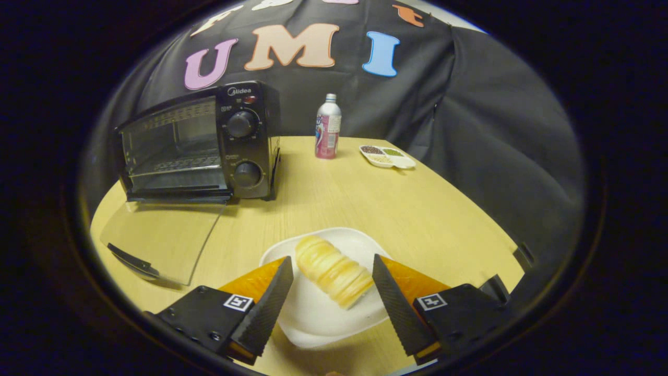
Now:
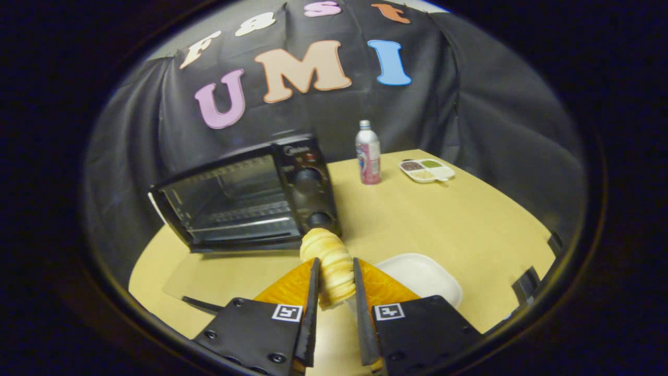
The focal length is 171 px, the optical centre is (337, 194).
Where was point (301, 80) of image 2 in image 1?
[286, 54]
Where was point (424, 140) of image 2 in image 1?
[392, 133]
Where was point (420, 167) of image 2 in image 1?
[381, 153]
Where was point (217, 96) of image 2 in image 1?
[204, 61]
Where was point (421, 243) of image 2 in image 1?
[361, 221]
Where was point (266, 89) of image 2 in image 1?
[251, 57]
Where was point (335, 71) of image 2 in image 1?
[323, 51]
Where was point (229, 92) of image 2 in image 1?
[217, 58]
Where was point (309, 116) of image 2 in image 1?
[282, 88]
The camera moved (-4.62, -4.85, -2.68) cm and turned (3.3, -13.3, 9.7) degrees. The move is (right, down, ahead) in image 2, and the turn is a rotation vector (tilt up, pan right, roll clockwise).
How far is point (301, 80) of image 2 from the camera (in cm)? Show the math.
Match in image 1: (286, 54)
Lens distortion: too large to triangulate
Depth ≈ 50.4 cm
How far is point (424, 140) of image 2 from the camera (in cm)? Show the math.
Match in image 1: (392, 133)
Lens distortion: too large to triangulate
Depth ≈ 70.2 cm
